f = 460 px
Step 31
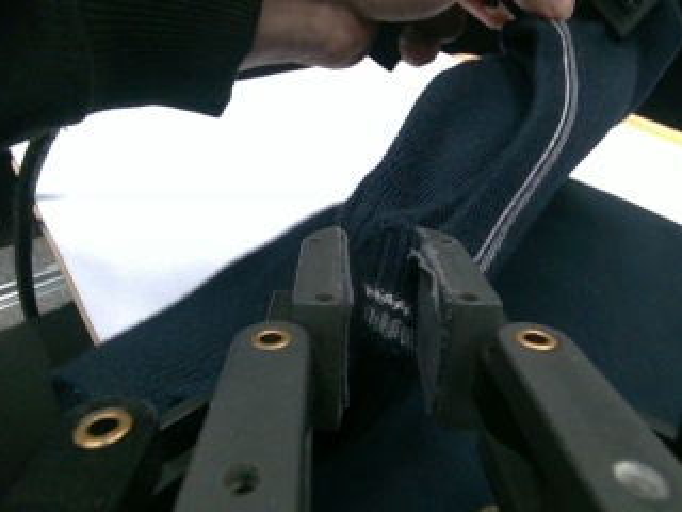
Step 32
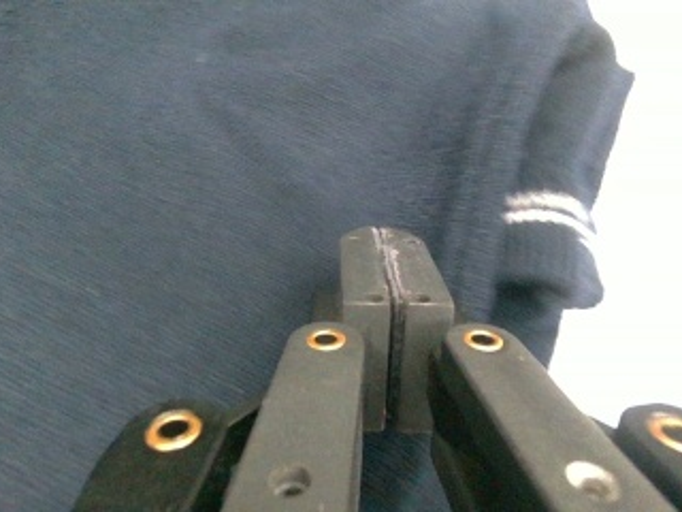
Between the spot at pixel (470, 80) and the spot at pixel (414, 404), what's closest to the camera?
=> the spot at pixel (414, 404)
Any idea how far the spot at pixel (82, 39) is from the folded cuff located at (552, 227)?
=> 15.5 centimetres
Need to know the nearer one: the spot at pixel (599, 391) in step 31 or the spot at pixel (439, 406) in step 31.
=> the spot at pixel (599, 391) in step 31
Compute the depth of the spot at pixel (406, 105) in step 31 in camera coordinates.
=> 45.1 centimetres
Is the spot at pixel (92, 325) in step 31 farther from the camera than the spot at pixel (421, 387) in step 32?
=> yes
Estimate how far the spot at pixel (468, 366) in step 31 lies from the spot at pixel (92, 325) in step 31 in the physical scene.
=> 20.0 centimetres
